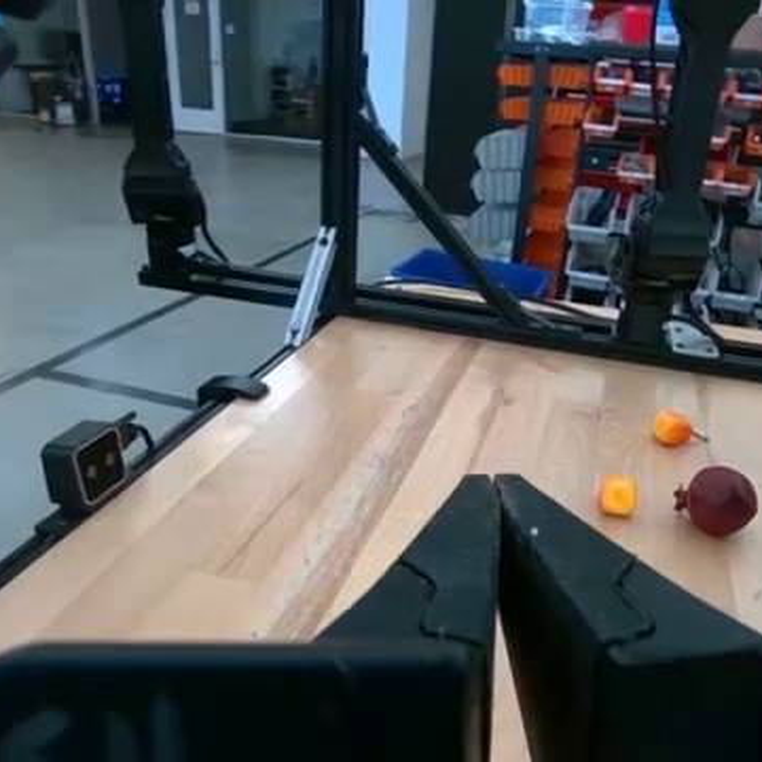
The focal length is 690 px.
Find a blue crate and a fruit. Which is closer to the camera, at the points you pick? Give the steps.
Blue crate: pixel (534, 276), depth ~ 259.4 cm
Fruit: pixel (718, 500), depth ~ 47.5 cm
Compare the depths: 47.5 < 259.4
Closer: fruit
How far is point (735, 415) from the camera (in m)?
0.67
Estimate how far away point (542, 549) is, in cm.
7.8
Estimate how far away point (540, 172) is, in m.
2.82
